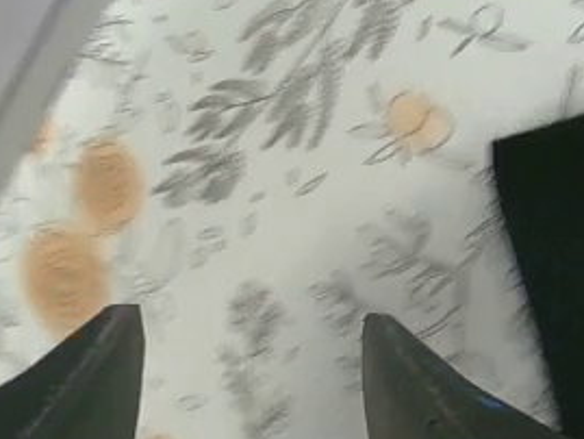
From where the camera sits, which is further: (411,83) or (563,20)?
(411,83)

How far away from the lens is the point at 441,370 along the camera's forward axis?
112 millimetres

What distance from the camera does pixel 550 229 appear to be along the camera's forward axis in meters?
0.199

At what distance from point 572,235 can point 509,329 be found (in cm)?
2.8

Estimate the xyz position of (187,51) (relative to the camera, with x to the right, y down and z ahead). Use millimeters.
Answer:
(-30, -48, 244)

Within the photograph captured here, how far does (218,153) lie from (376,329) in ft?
0.394

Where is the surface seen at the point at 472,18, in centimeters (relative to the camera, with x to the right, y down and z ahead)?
(4.2, -4.7, 20.1)

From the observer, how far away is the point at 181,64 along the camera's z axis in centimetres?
24.6

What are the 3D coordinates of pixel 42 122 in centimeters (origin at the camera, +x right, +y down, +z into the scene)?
(-8.3, -3.2, 27.9)

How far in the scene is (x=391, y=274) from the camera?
0.222 meters

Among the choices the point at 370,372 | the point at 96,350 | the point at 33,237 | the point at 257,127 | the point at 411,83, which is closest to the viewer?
the point at 96,350

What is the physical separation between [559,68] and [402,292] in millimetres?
68

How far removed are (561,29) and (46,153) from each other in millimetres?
168

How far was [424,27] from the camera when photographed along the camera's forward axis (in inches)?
8.15

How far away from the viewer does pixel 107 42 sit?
0.259 metres

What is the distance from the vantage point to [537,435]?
3.60 inches

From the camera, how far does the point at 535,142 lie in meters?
0.198

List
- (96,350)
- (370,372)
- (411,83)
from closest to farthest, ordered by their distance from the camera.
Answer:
(96,350), (370,372), (411,83)

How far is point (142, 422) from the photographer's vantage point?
27.8cm

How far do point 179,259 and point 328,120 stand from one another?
6.7 cm

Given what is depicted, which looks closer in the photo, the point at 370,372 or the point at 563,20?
the point at 370,372

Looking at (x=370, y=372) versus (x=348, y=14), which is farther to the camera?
(x=348, y=14)
